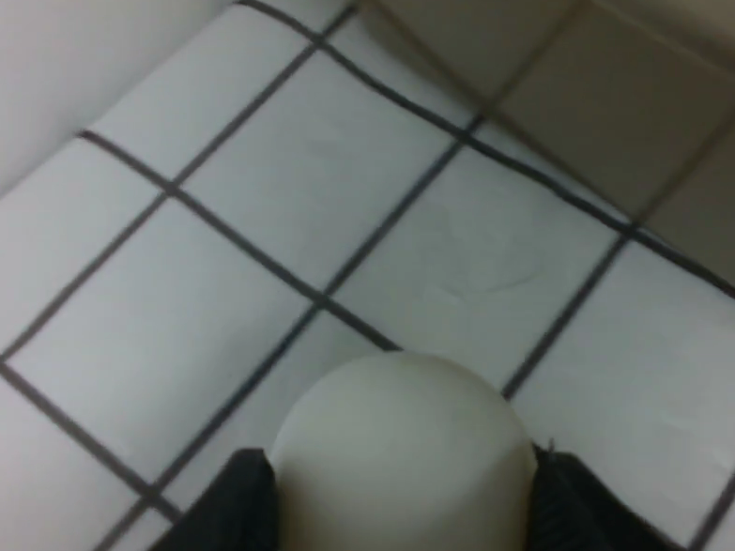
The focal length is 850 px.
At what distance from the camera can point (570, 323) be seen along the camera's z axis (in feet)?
0.52

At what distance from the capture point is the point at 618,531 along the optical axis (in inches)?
3.61

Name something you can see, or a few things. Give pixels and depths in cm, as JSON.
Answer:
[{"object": "white checkered tablecloth", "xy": [157, 332], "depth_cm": 16.4}, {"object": "white table tennis ball", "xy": [396, 511], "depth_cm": 10.7}]

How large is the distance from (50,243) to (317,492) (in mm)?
93

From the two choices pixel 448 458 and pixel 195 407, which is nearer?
pixel 448 458

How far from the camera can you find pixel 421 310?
0.16 meters

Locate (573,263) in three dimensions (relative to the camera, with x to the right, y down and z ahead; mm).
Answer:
(40, -2, 162)

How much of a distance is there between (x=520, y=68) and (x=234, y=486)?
11.3cm

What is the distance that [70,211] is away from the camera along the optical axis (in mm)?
178

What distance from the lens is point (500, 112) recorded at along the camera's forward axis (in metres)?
0.18

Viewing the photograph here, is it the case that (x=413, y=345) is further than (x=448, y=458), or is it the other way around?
(x=413, y=345)

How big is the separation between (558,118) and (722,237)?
0.04m

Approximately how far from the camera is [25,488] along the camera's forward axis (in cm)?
15.2

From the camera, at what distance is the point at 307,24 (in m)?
0.19

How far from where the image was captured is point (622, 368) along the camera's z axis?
152mm

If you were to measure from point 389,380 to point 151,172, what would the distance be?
0.09m

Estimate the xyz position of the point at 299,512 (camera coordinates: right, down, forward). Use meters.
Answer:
(-0.009, 0.031, 0.112)

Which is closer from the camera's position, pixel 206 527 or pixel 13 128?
pixel 206 527
